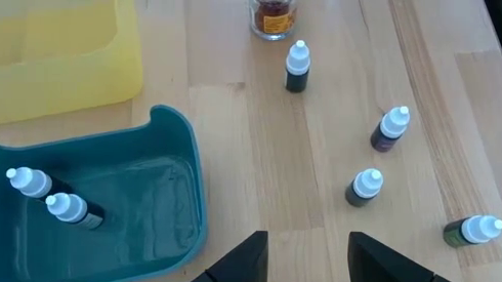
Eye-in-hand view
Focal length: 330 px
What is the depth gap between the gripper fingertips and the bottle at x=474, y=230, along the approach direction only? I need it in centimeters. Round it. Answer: The bottle at x=474, y=230: 10 centimeters.
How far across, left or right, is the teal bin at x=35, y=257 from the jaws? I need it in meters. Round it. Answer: About 0.18 meters to the left, I think.
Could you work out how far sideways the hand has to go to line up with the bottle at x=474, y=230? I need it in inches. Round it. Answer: My estimate is 5 inches to the right.
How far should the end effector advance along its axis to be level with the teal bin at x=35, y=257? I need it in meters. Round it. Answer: About 0.10 meters, forward only.
